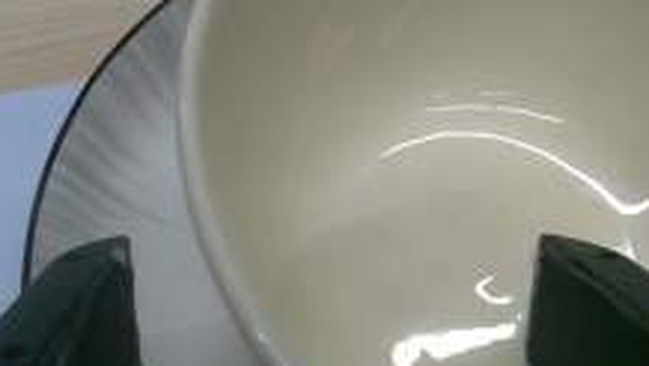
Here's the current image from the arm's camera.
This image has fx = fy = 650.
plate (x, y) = x=132, y=194
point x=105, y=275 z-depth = 3.0 inches
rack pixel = not visible
